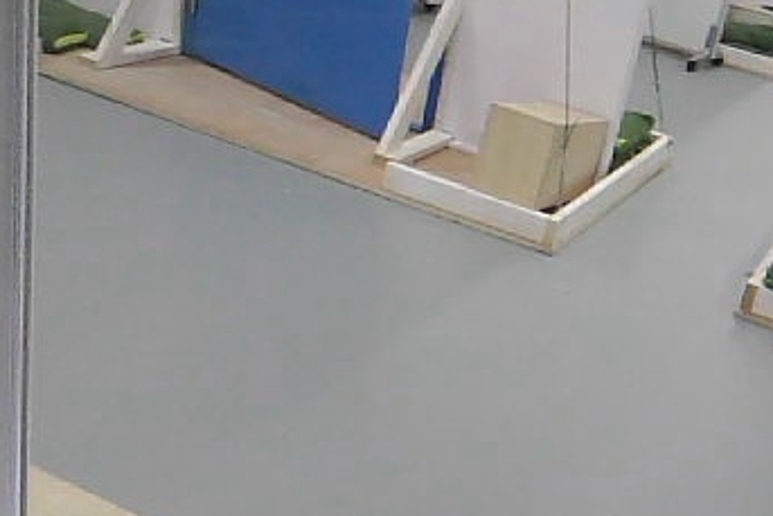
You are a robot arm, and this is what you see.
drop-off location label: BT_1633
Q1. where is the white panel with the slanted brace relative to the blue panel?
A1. The white panel is next to the blue panel, on its right.

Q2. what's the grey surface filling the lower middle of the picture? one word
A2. floor

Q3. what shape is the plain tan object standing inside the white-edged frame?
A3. box-shaped, like a cuboid

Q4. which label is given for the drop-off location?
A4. BT_1633

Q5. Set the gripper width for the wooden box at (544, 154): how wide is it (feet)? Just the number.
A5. 0.9

